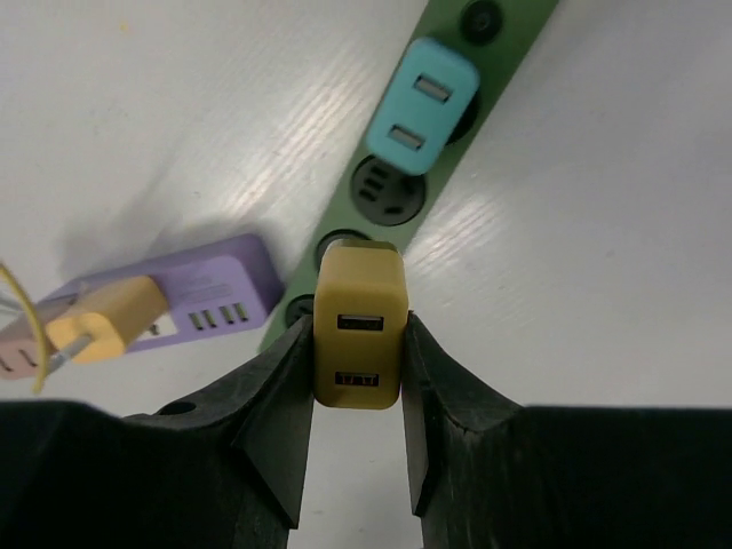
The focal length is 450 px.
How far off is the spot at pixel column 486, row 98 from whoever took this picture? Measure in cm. 19.2 cm.
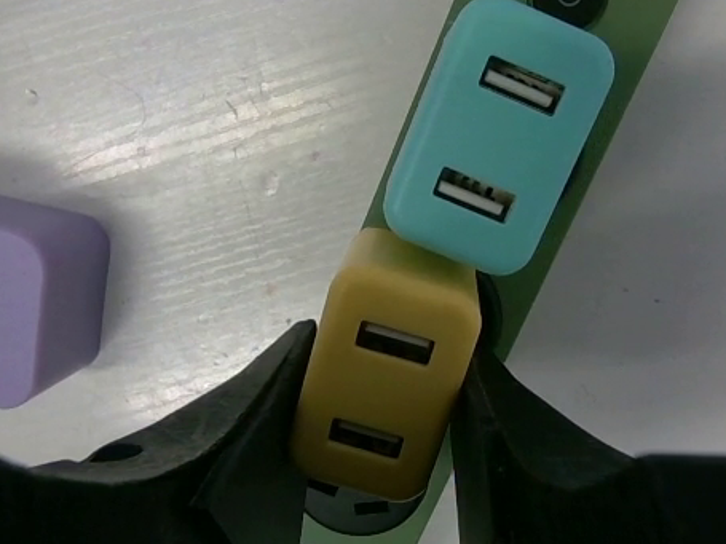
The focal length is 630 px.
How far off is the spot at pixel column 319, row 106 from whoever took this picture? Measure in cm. 16.1 cm.
